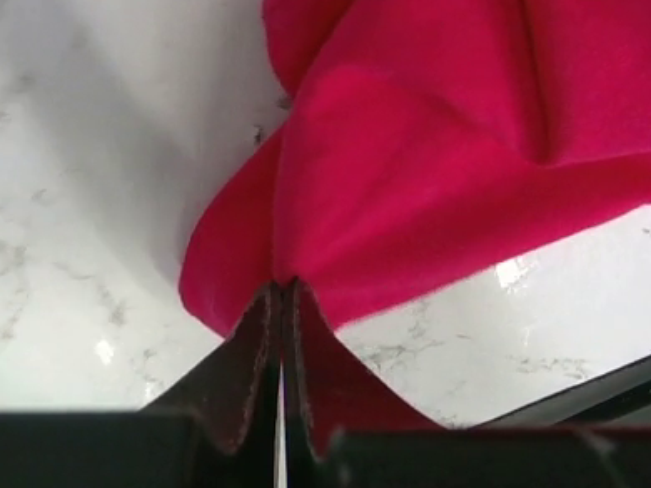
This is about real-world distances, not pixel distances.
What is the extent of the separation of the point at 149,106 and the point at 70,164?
0.97 inches

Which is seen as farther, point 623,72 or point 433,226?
point 433,226

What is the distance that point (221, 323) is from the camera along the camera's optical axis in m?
0.172

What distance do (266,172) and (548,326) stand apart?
14.0 centimetres

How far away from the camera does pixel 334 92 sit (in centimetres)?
13.6

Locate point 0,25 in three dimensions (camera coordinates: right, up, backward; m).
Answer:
(-0.067, 0.045, -0.128)

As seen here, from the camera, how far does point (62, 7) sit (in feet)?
0.423

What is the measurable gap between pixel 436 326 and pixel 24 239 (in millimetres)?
137

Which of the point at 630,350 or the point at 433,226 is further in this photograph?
the point at 630,350

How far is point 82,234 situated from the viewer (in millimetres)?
167

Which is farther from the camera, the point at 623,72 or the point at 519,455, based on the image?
the point at 623,72

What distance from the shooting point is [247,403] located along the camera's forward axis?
0.264ft

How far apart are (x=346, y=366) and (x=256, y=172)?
78 mm

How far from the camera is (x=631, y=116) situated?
13.0cm

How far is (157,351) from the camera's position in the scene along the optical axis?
0.670 ft

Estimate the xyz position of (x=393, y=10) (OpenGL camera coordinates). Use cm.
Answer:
(1.3, 4.5, -12.6)

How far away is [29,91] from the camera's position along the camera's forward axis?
0.139 m

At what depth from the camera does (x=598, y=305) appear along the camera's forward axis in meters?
0.248

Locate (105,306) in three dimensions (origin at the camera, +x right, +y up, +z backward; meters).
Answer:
(-0.063, -0.018, -0.186)

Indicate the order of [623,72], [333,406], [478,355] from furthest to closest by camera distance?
[478,355] → [623,72] → [333,406]

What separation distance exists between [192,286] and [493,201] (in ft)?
0.264

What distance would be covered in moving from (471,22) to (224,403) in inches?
3.49

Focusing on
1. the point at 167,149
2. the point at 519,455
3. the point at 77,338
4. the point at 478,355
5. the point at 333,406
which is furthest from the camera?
the point at 478,355
